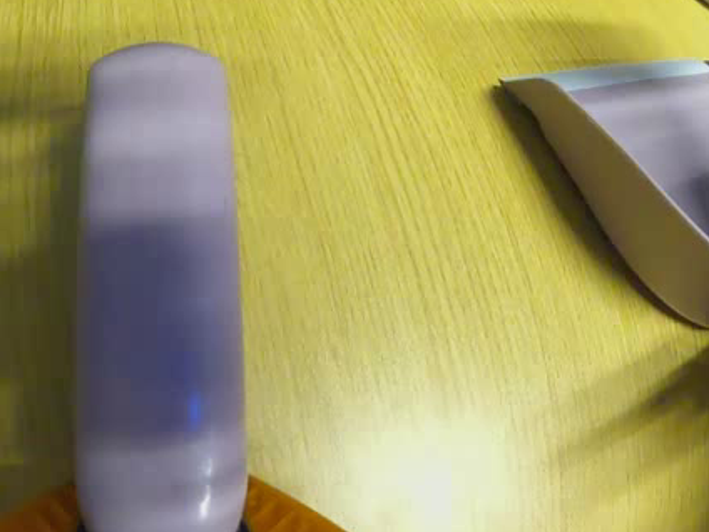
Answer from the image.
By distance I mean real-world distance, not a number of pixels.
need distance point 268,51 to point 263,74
0.5 inches
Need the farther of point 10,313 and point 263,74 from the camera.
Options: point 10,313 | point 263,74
point 263,74
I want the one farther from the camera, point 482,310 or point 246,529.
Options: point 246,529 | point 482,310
point 482,310
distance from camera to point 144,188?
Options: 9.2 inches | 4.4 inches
4.4 inches
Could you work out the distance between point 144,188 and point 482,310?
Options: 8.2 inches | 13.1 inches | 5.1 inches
5.1 inches
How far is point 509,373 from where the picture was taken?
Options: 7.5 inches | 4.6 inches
7.5 inches
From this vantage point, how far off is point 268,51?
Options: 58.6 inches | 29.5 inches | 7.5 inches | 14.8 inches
7.5 inches
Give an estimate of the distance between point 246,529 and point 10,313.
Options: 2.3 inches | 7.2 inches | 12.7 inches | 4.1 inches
4.1 inches
